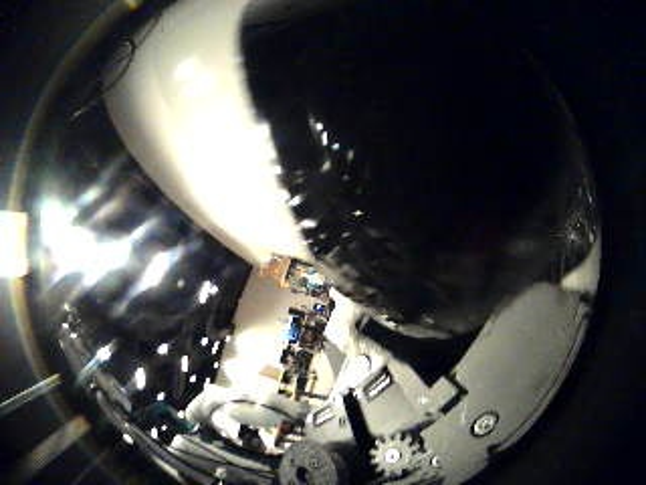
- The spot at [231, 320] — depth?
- 525 cm
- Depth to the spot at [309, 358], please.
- 449 cm
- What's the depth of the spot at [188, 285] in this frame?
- 316 cm
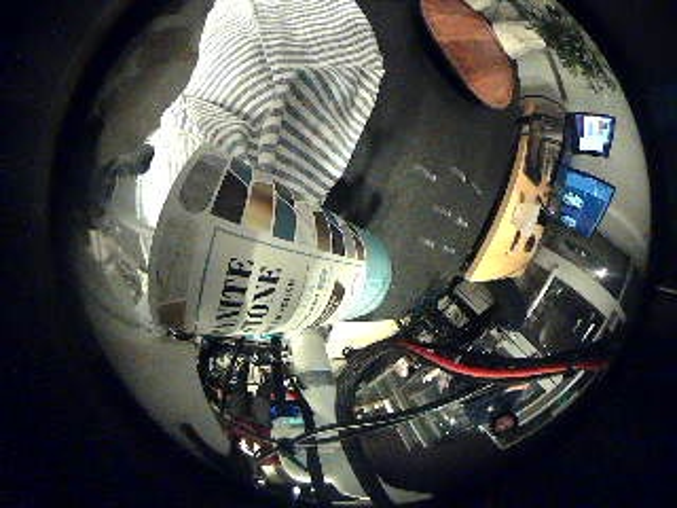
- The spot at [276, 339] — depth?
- 35 cm
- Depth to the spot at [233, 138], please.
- 8 cm
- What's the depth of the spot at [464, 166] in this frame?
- 25 cm
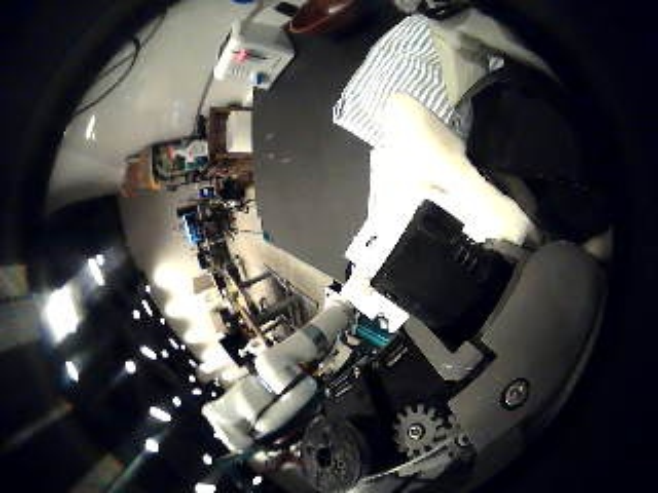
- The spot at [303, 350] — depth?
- 36 cm
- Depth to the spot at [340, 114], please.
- 22 cm
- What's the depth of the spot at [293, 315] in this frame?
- 265 cm
